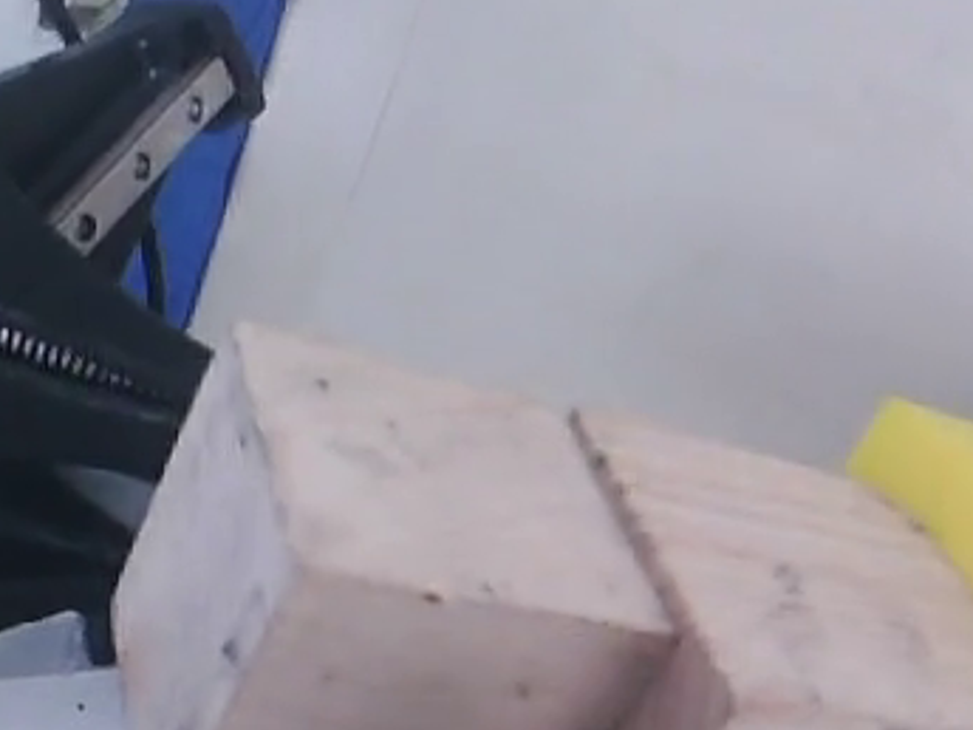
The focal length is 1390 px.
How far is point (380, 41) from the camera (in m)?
0.854
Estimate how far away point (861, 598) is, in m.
0.155
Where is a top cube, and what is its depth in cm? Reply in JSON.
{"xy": [386, 618], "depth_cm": 12.2}
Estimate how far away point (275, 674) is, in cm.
12.2
